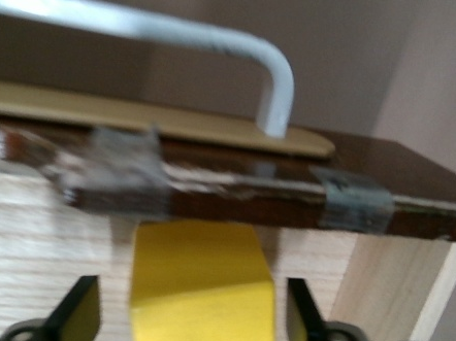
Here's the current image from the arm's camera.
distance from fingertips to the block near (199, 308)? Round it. 0.03 m
